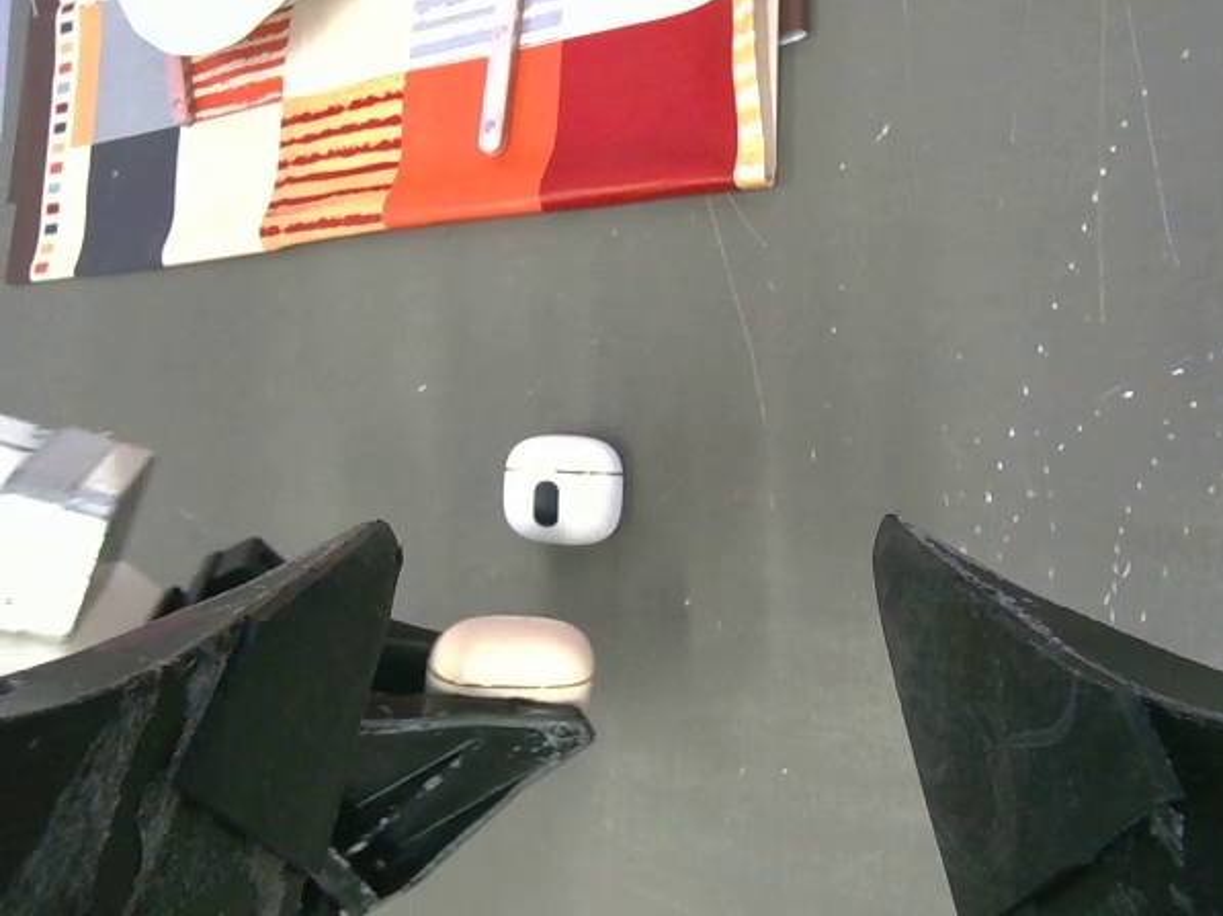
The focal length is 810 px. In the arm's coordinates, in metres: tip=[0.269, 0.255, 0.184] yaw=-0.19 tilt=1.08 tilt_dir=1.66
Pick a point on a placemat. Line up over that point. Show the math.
Placemat: at (334, 121)
Going straight down, the gripper lands at: (845, 543)
Error right in the picture ≈ -0.262 m
Error up in the picture ≈ 0.222 m
Picture right, in the arm's axes = (cos(yaw), sin(yaw)) = (cos(-0.19), sin(-0.19)) = (0.982, -0.189)
Picture up, in the arm's axes = (-sin(yaw), cos(yaw)) = (0.189, 0.982)
Move = error right × picture right + error up × picture up = -0.262 × (0.982, -0.189) + 0.222 × (0.189, 0.982) = (-0.215, 0.268) m
New position = tip + move = (0.269, 0.255) + (-0.215, 0.268) = (0.054, 0.523) m
Distance to move = √((-0.215)² + 0.268²) = 0.344 m
Lined up before the move (within 0.02 m)? 0.344 ≥ 0.02, so no
